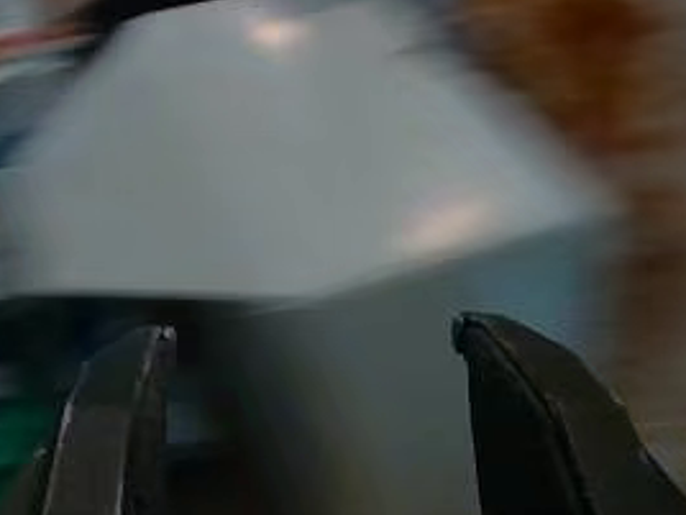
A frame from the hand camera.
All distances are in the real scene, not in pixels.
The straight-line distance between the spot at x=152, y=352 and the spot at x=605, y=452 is 3.9 centimeters.
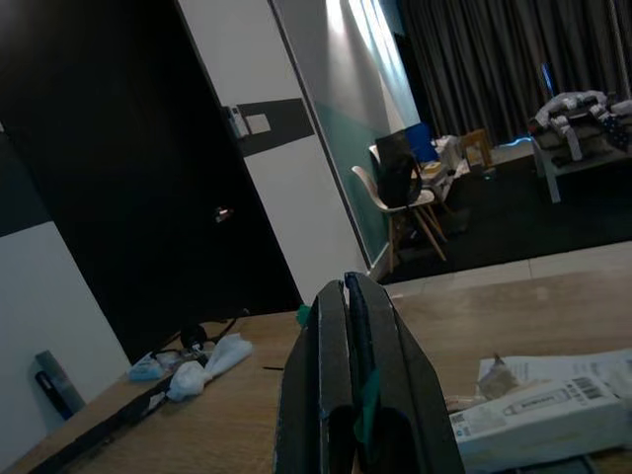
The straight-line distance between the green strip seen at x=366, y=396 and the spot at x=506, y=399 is 28.3 centimeters.
